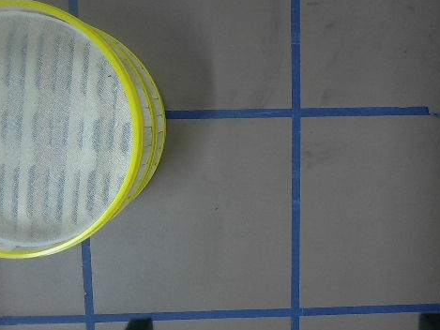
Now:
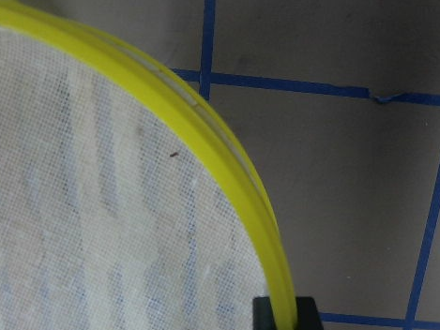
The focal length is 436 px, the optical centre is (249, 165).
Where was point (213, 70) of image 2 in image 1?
[302, 106]
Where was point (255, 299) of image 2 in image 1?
moved
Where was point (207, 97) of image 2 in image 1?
[299, 129]
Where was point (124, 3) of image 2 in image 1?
[227, 61]
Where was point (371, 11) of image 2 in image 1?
[422, 46]
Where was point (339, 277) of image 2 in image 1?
[423, 271]
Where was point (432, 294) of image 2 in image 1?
out of view
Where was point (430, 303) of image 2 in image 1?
out of view
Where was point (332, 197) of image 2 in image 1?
[409, 200]
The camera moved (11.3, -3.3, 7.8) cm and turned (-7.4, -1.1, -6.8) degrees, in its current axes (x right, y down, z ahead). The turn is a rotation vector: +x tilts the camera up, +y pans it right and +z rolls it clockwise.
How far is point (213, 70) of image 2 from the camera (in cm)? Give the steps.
Same point in image 1: (302, 106)
Lens distortion: small
Corrected for the turn = (302, 106) rotated by (7.4, 1.1, 6.8) degrees = (322, 55)
Disparity in x = 322 - 213 = 109 px
Pixels from centre = 322 - 249 = 73 px
Depth = (focal length × move right - pixels from centre × move ahead) / disparity = (436 × 11.3 - 73 × 7.8) / 109 = (4926.8 - 569.4) / 109 = 4357.4 / 109 = 40.0 cm
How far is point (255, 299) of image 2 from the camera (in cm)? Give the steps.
Same point in image 1: it moved, so can't triangulate
Estimated depth ≈ 15.7 cm
